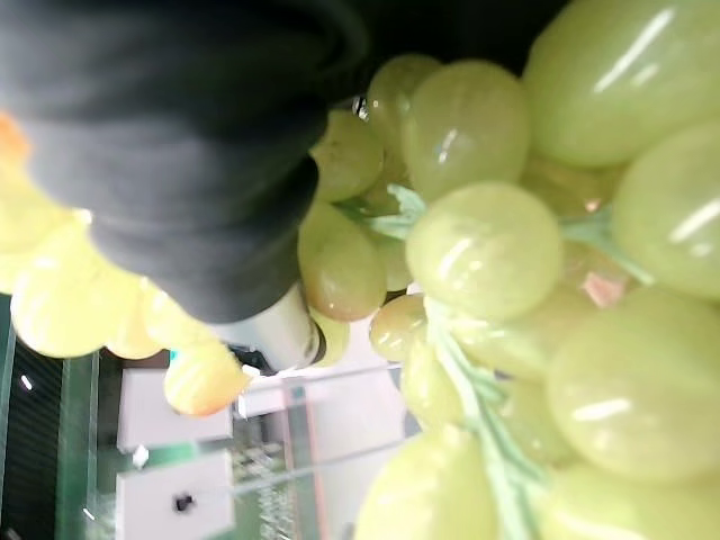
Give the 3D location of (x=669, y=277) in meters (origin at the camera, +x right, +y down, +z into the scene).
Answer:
(0.053, -0.002, 0.058)

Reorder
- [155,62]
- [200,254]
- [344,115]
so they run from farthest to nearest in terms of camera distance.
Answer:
[344,115] → [200,254] → [155,62]

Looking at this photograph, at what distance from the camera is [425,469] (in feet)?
0.236

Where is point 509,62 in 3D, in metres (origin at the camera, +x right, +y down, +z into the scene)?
(0.038, -0.052, 0.082)

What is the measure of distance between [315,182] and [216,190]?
21mm

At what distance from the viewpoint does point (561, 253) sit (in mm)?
66

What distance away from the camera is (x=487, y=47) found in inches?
3.13

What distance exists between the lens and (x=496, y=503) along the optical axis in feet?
0.218

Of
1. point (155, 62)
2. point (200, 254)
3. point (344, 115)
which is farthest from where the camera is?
point (344, 115)

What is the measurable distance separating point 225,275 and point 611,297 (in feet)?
0.240

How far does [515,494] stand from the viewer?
6.6 centimetres

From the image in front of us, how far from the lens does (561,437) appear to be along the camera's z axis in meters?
0.066

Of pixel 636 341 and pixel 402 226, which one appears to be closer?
pixel 636 341

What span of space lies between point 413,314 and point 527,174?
5.0 centimetres

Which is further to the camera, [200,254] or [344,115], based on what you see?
[344,115]

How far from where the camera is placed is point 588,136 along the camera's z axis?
0.204 feet

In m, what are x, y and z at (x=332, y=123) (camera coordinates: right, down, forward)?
(-0.003, -0.040, 0.087)

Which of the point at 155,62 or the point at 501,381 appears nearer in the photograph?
the point at 155,62

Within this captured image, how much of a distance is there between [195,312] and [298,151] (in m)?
0.043

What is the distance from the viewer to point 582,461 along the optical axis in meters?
0.063

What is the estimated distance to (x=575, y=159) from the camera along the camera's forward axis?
6.7 centimetres

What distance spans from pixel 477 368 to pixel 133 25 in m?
0.077
